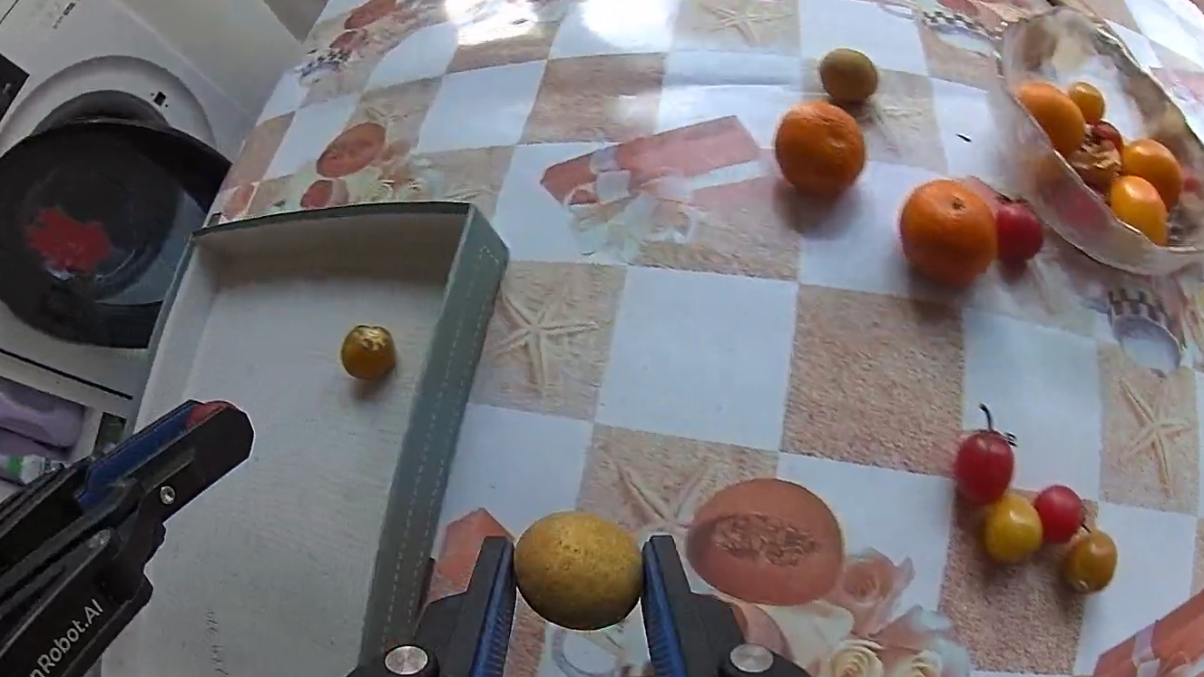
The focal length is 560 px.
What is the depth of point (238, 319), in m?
0.277
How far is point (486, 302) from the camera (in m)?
0.221
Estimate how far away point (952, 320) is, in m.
0.169
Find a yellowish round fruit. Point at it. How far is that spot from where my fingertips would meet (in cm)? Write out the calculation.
Where the fingertips would meet: at (579, 568), depth ≈ 12.9 cm
Yellowish round fruit: at (579, 580), depth ≈ 11.0 cm
Ahead = object depth - fingertip depth = 11.0 - 12.9 = -1.9 cm
Right of the fingertips ≈ 0.0 cm
Down from the fingertips ≈ -0.3 cm
Distance = sqrt(ahead^2 + right^2 + down^2) = sqrt((-1.9)^2 + 0.0^2 + (-0.3)^2) = 1.9 cm
